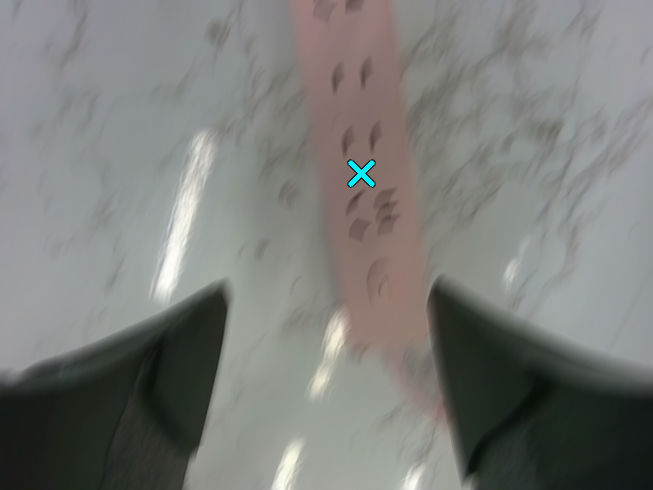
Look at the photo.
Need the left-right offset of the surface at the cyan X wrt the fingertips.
Right 0.015 m
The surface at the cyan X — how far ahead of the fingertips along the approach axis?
Around 0.065 m
